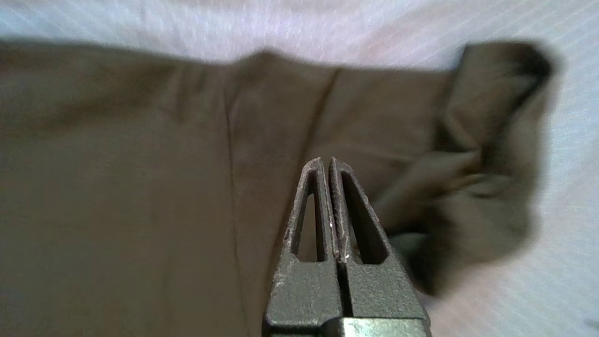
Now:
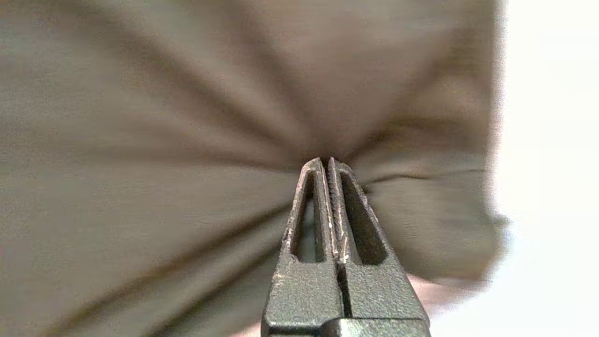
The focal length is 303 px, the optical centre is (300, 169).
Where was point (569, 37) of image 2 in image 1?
out of view
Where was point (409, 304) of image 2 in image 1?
on the gripper
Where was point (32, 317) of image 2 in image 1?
out of view
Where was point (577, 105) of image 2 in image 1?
out of view
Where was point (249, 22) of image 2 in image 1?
[441, 175]
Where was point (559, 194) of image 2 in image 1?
out of view
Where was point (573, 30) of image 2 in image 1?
out of view
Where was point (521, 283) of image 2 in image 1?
out of view
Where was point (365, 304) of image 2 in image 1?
on the gripper
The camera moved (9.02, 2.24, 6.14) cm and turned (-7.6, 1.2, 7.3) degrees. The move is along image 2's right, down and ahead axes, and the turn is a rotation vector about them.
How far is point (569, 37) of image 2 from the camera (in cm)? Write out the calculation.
Same point in image 1: out of view, so can't triangulate
Depth by eye ≈ 13.5 cm
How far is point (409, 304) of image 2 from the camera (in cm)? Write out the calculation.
Same point in image 1: it moves with the camera, so can't triangulate
Depth by eye ≈ 6.8 cm
